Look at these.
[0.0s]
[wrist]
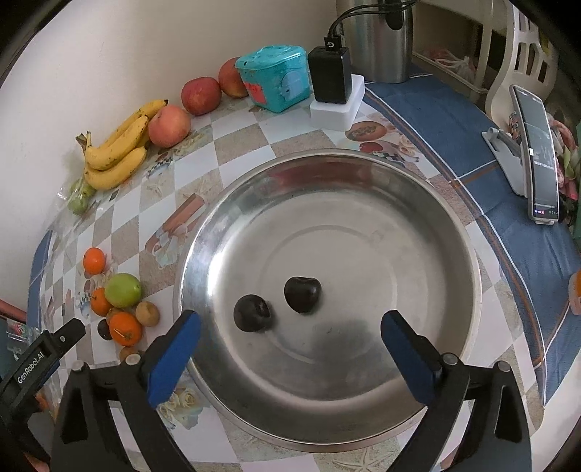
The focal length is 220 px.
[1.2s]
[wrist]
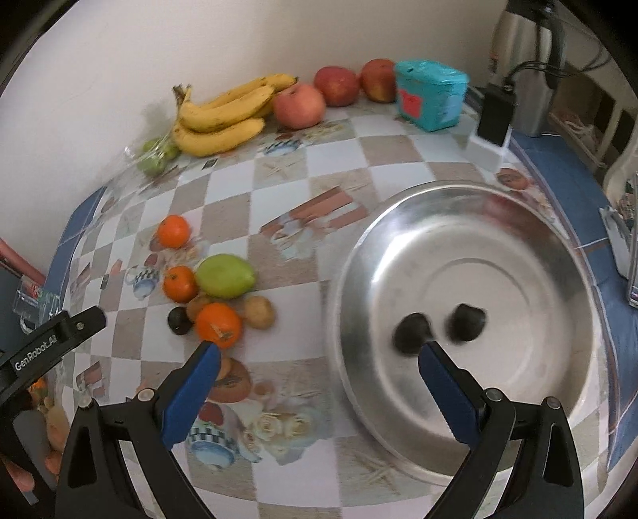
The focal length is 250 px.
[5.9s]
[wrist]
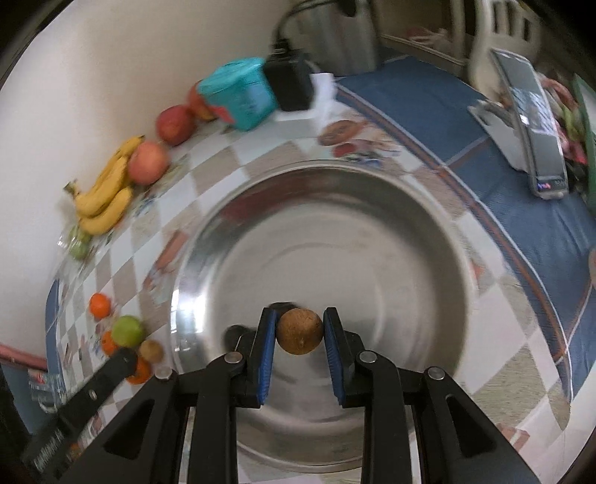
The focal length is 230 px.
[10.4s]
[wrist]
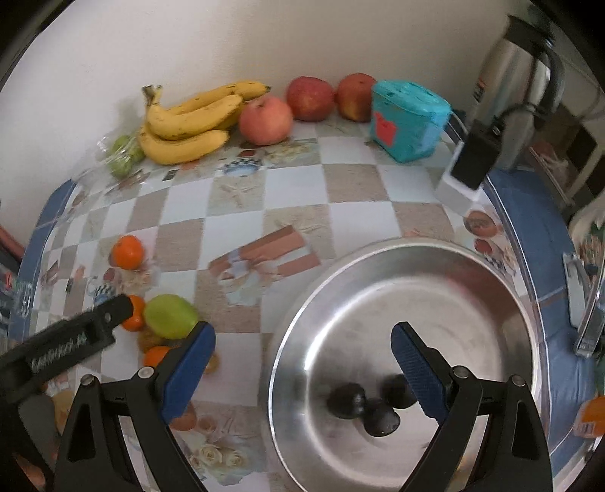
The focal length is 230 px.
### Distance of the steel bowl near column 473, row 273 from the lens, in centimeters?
16.2 cm

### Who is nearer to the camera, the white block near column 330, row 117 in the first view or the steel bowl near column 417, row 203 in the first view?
The steel bowl

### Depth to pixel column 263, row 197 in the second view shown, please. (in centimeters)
25.7 cm

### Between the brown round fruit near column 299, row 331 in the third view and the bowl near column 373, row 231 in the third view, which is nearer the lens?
The brown round fruit

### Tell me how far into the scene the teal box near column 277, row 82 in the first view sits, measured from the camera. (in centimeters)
22.6 cm

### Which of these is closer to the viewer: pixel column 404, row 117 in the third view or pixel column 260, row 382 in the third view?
Pixel column 260, row 382 in the third view

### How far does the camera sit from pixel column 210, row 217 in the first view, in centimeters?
18.4 cm

